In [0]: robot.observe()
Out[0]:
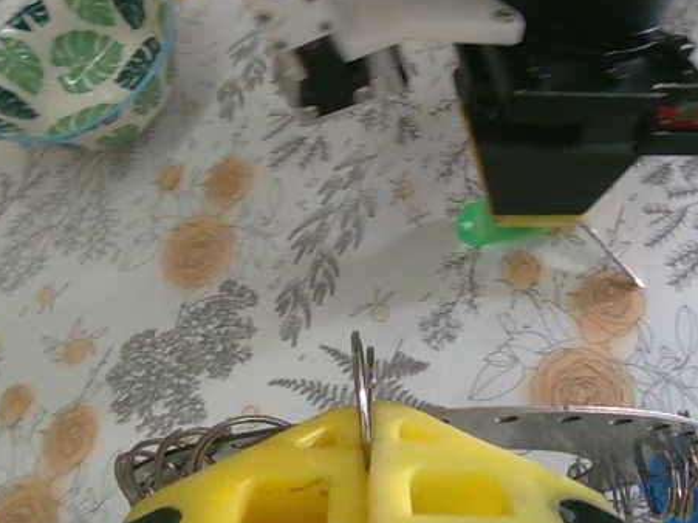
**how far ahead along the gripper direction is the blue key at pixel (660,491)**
4.0 centimetres ahead.

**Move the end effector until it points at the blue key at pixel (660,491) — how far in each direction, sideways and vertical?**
7.7 centimetres right and 6.2 centimetres down in the tool frame.

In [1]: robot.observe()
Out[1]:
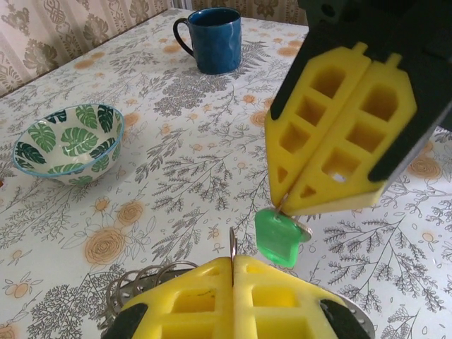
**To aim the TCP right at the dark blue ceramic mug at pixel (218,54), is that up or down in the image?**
Move the hand up.

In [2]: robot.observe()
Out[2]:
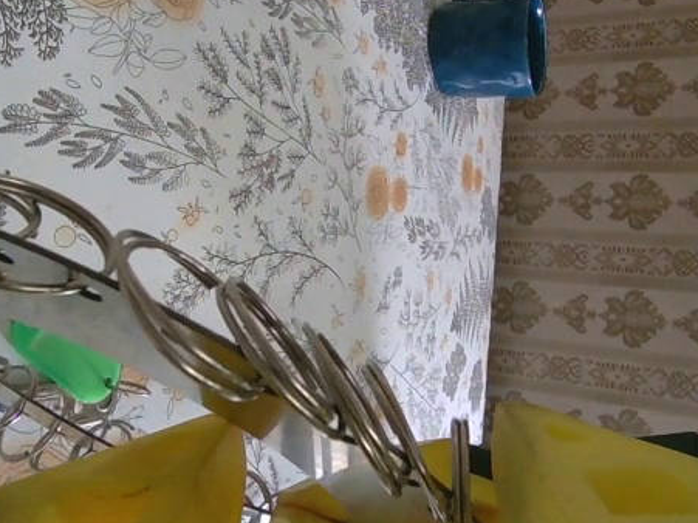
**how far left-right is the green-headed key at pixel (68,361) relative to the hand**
10.3 centimetres left to line up with the green-headed key at pixel (68,361).

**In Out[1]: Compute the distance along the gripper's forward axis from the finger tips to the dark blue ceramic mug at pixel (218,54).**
42.7 centimetres in the pointing direction.

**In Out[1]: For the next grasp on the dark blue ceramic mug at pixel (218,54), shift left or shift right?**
Pretty sure it's left.

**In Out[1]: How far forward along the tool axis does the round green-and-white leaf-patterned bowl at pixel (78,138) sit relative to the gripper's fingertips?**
Looks like 27.2 centimetres.

